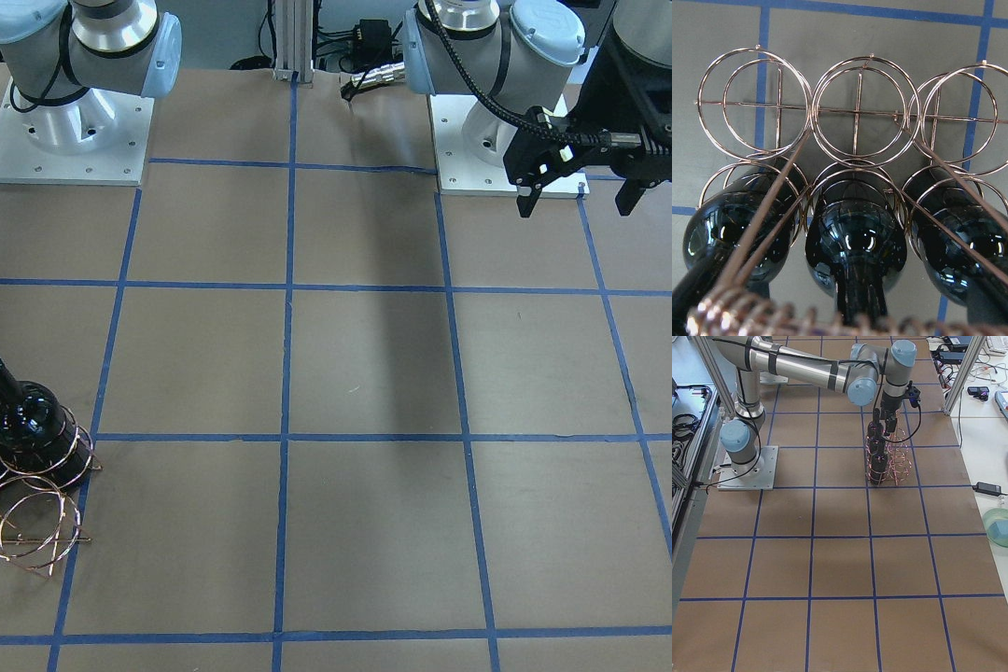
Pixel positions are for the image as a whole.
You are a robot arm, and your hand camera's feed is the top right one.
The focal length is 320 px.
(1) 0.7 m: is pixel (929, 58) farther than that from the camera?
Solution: Nope.
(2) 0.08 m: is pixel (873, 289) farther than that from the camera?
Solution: Yep.
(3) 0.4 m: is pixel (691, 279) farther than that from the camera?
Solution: Nope.
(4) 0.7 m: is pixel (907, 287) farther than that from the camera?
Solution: Nope.
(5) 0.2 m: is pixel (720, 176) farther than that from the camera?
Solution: Yep.
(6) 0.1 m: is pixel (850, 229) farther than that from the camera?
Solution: Yep.
